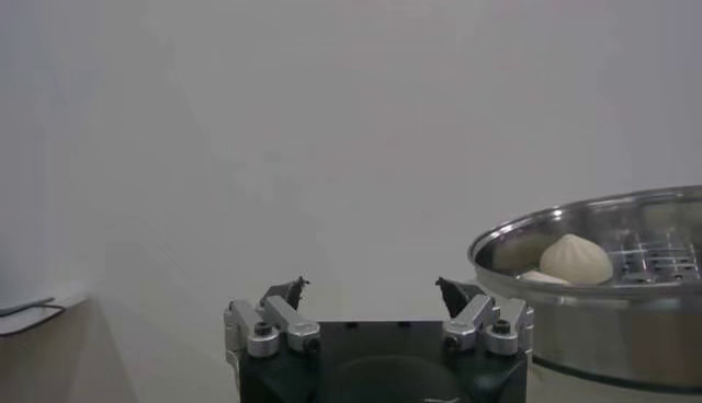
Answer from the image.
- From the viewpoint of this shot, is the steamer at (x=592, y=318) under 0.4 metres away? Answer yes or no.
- Yes
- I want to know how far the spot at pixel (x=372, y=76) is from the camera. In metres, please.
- 0.618 metres
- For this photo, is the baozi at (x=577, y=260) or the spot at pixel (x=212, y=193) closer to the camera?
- The baozi at (x=577, y=260)
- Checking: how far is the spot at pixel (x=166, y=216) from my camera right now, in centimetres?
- 63.1 centimetres
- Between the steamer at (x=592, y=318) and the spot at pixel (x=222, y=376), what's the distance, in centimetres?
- 64.3 centimetres
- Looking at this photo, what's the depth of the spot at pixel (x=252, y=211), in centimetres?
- 63.9 centimetres
